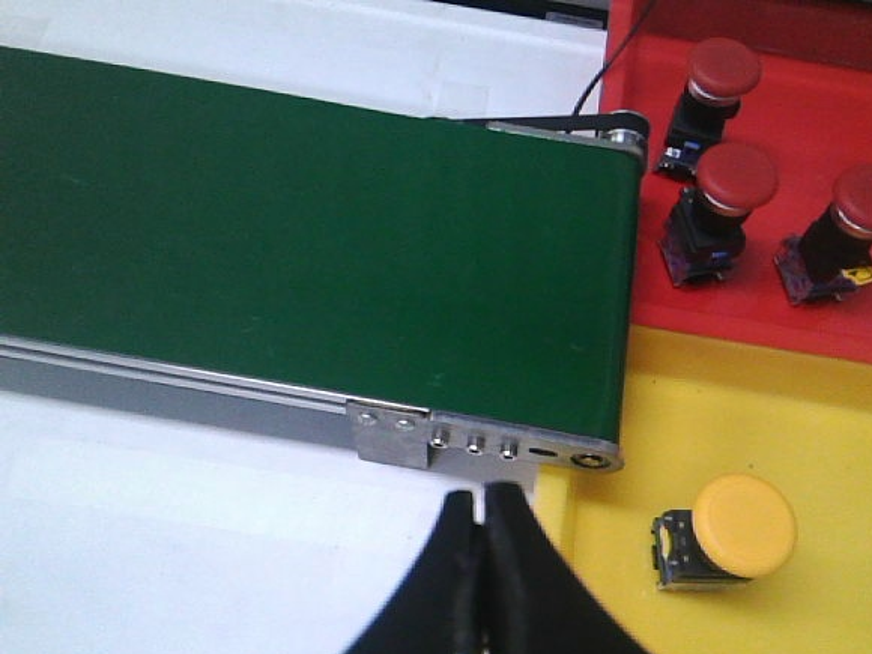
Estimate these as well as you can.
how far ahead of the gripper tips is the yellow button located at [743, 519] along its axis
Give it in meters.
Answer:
Approximately 0.137 meters.
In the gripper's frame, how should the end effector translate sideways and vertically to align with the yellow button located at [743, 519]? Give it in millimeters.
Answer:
It's 94 millimeters to the right and 86 millimeters down.
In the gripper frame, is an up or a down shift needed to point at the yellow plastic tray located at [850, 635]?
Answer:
Go down.
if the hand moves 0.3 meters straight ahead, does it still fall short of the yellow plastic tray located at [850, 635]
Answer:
no
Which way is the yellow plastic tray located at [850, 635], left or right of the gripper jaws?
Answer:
Confirmed: right.
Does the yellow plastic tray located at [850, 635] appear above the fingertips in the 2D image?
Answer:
No.
